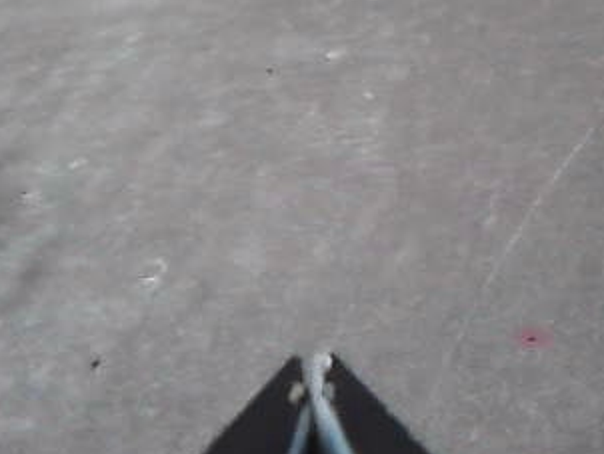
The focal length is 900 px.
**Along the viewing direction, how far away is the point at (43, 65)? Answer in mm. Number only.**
605

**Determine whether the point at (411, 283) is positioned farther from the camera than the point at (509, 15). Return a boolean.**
false

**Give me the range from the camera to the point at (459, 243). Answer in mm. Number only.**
347

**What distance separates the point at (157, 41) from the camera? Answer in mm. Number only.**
595

